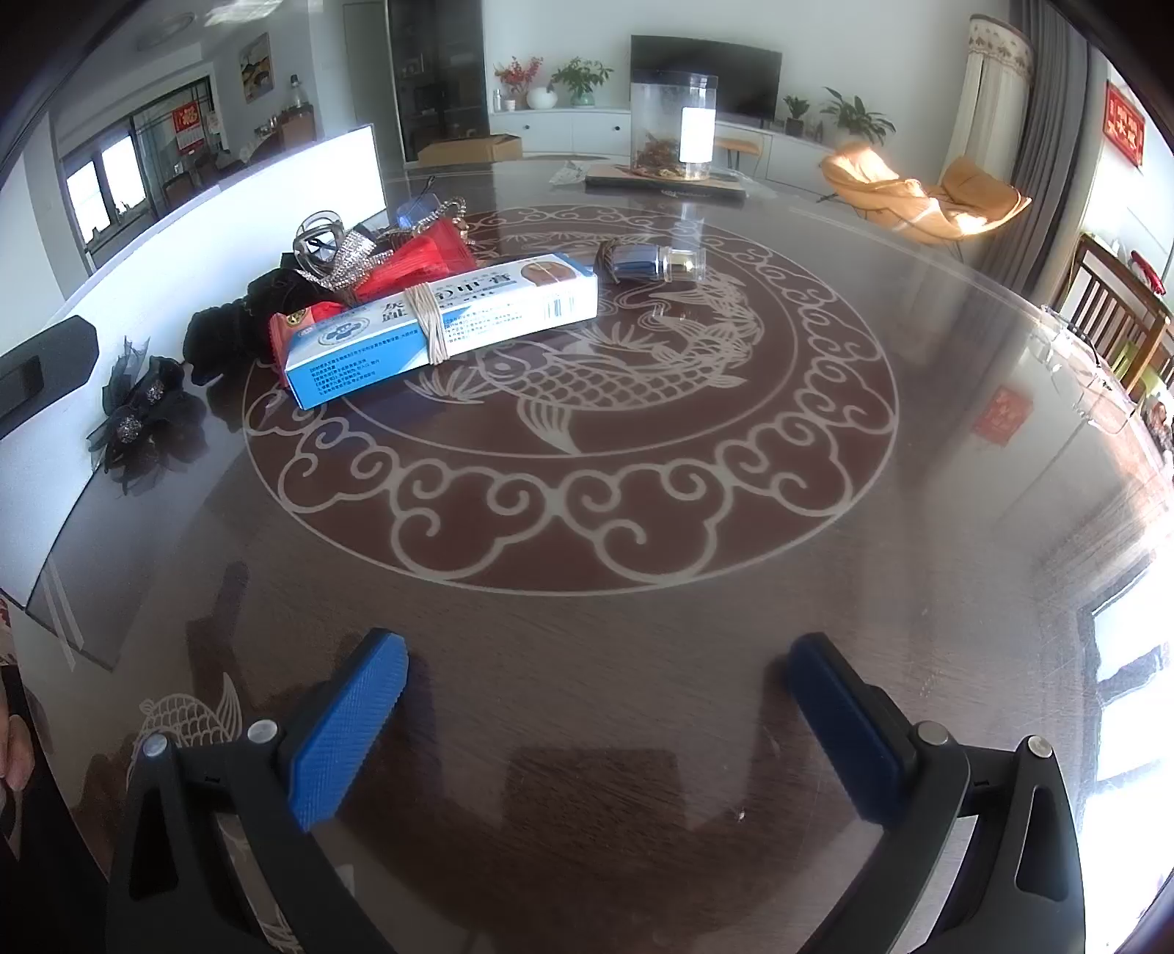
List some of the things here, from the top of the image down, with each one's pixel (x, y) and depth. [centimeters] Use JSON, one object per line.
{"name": "white cabinet", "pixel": [539, 131], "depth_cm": 213.5}
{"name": "white cabinet", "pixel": [593, 132], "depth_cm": 205.2}
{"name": "wooden chair", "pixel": [734, 147], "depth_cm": 174.6}
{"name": "cardboard box", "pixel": [494, 148], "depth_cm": 204.8}
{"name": "red packet", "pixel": [439, 252], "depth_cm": 20.6}
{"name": "small glass bottle", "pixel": [615, 263], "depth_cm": 20.9}
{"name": "blue and white box", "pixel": [368, 343], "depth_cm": 15.9}

